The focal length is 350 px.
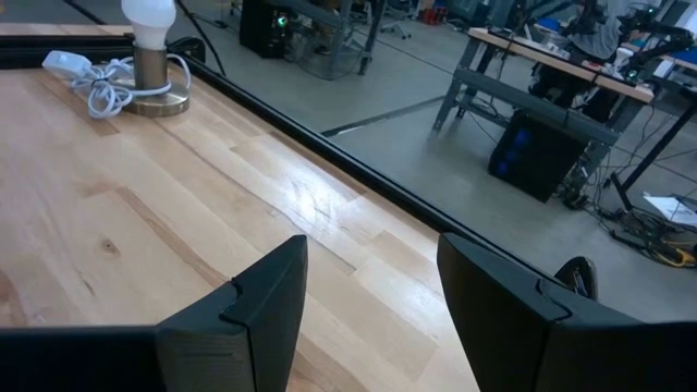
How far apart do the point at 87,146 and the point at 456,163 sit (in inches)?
97.45

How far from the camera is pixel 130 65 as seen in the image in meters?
0.496

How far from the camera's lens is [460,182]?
2.396 meters

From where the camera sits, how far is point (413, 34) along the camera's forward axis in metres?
5.338

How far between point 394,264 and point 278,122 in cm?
29.0

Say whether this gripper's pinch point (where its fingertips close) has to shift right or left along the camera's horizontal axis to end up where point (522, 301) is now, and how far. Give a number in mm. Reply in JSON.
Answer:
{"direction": "right", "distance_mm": 22}

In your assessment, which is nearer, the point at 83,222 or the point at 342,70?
the point at 83,222

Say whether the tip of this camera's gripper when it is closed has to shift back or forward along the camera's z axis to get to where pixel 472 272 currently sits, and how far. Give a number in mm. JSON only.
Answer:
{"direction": "back", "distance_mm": 26}

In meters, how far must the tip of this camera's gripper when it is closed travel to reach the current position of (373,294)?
0.223

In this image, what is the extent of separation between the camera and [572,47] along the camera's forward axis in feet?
7.242

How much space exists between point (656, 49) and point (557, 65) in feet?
1.928

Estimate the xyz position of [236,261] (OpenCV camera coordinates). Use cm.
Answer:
(-9.6, 5.9, 31.0)

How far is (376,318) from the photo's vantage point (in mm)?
300

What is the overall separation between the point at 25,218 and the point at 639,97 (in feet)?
8.698

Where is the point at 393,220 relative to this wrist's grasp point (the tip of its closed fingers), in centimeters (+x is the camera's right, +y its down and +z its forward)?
(4.4, 1.3, 31.0)

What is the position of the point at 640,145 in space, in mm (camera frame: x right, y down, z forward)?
(2832, -469, 3385)

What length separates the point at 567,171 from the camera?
232.0 cm

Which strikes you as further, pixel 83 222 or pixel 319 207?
pixel 319 207

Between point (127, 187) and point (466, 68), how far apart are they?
2759 millimetres

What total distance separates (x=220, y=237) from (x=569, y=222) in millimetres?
2567

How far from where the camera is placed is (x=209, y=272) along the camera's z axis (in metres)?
0.293

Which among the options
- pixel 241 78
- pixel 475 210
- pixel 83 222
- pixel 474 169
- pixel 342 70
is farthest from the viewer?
pixel 342 70

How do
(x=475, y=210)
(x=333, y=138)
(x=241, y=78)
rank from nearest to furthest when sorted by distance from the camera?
(x=475, y=210), (x=333, y=138), (x=241, y=78)

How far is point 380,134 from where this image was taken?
105.57 inches

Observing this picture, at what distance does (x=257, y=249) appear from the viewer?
0.327m

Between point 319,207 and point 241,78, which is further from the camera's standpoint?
point 241,78

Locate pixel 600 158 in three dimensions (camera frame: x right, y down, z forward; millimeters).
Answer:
(1698, -238, 2356)
